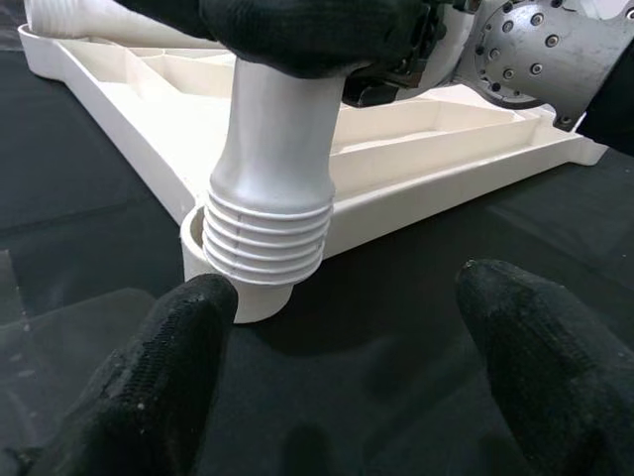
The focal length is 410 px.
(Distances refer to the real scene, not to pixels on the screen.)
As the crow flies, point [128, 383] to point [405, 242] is 22 cm.
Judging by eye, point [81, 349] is 16 cm from the camera.
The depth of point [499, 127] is 37 cm.
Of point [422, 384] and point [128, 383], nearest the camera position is point [128, 383].
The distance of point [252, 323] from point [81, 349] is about 7 cm.
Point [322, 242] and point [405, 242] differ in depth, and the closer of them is point [322, 242].
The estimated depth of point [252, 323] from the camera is 18 cm.
